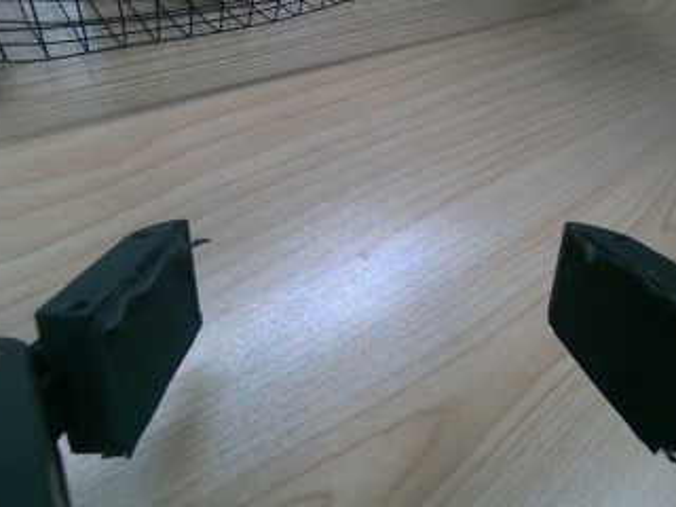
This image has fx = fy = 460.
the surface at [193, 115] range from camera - 17.4 cm.
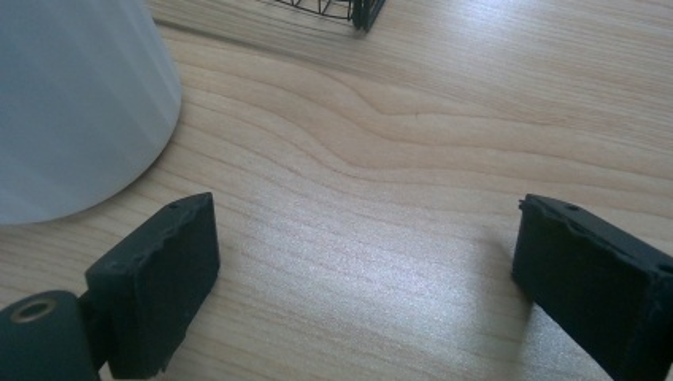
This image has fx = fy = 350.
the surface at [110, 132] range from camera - 9.2 cm.
